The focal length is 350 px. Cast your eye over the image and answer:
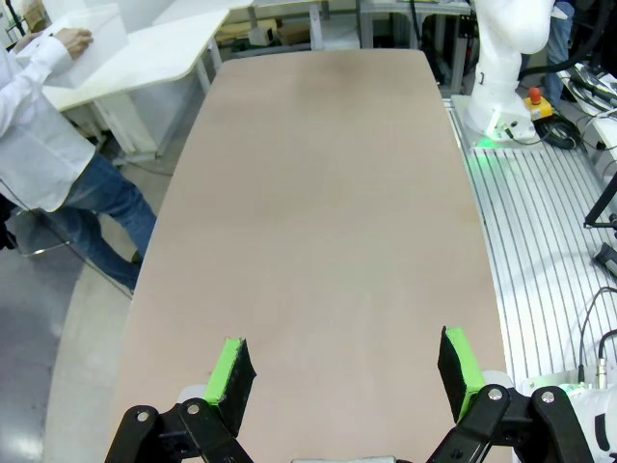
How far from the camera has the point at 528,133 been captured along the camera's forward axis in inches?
32.61

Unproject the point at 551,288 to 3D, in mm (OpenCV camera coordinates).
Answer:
(512, 109, 607)

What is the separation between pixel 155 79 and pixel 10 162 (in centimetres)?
56.9

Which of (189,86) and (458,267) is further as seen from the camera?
(189,86)

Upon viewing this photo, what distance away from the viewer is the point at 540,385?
503 millimetres

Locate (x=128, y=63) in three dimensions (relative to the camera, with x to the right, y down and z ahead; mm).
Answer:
(-733, -708, 1169)

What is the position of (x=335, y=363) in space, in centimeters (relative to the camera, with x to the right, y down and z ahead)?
(3.8, 17.5, 46.4)

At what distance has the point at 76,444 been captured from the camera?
3.876ft

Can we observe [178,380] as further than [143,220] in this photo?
No

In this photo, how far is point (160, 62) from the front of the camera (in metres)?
1.104

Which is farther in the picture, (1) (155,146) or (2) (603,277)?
(1) (155,146)

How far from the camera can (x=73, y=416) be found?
4.142 ft

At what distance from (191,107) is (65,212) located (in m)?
1.689

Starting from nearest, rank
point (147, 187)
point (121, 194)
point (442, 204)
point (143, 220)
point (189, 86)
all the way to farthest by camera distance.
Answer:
1. point (442, 204)
2. point (121, 194)
3. point (143, 220)
4. point (147, 187)
5. point (189, 86)

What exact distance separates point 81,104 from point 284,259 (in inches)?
44.83

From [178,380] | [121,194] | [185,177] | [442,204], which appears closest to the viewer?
[178,380]

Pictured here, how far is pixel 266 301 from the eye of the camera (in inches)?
20.79

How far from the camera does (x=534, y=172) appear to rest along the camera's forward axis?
783 mm

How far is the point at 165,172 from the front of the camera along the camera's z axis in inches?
80.79

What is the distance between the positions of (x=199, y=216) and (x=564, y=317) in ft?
2.499

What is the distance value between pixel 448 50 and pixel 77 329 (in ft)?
9.081

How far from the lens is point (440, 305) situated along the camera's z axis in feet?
1.612

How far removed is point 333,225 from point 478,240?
251mm
